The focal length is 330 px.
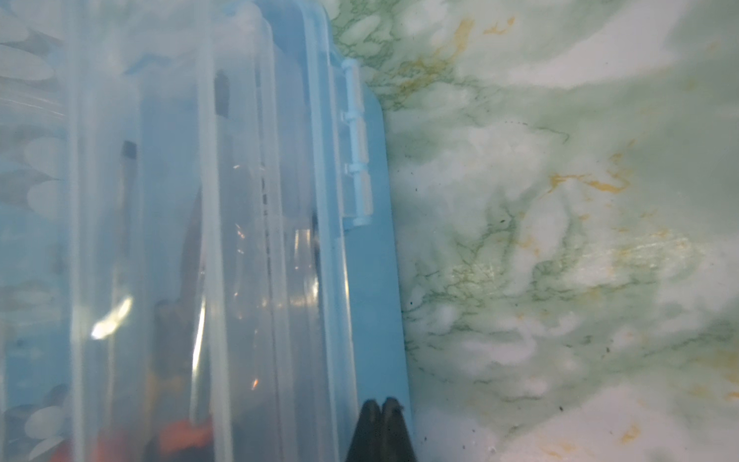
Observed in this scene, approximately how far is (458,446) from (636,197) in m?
0.12

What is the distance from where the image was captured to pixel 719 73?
4.66 inches

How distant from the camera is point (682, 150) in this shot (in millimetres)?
122

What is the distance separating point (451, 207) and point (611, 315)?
0.08m

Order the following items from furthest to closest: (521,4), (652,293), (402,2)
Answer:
(402,2) > (521,4) > (652,293)

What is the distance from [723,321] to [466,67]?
0.14 metres

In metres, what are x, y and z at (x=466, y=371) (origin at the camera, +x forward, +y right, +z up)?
(0.152, 0.045, -0.061)

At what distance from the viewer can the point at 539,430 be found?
0.456 ft

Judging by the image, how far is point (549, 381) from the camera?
13.8 centimetres

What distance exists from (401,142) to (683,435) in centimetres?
15.7

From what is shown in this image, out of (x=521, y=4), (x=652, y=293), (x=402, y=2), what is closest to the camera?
(x=652, y=293)

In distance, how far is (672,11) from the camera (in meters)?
0.12

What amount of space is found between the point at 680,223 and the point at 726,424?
68 mm

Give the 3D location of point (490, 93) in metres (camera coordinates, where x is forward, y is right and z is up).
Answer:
(0.152, 0.056, 0.060)

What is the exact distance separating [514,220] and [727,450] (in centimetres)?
10.4

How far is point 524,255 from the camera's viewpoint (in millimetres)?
143

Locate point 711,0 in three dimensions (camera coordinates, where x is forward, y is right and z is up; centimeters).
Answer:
(12.0, 12.8, 8.1)

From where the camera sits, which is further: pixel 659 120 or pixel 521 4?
pixel 521 4

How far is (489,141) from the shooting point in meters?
0.15

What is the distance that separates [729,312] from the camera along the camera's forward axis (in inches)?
4.54

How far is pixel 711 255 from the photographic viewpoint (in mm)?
118

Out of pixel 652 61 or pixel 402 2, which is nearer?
pixel 652 61
